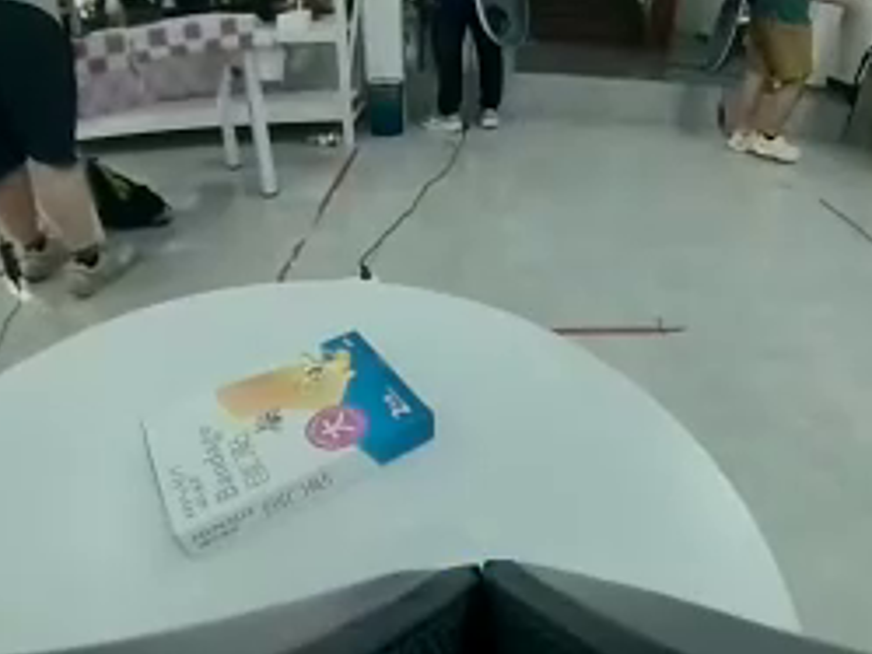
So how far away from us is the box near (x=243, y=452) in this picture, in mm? 230 millimetres
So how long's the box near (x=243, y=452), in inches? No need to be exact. 5 inches
